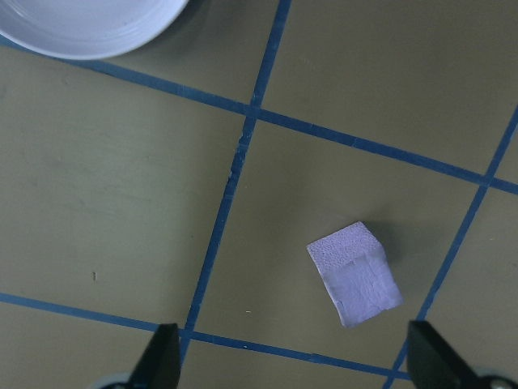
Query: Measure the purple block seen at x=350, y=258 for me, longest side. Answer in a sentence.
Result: That's around 80mm.
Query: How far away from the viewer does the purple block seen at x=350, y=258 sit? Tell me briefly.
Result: Around 316mm.
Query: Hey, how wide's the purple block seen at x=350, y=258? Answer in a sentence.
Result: That'd be about 55mm.
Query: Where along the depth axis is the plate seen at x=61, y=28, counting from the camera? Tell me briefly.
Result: About 291mm.
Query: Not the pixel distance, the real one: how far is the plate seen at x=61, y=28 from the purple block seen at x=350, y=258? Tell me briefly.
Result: 296mm or so.
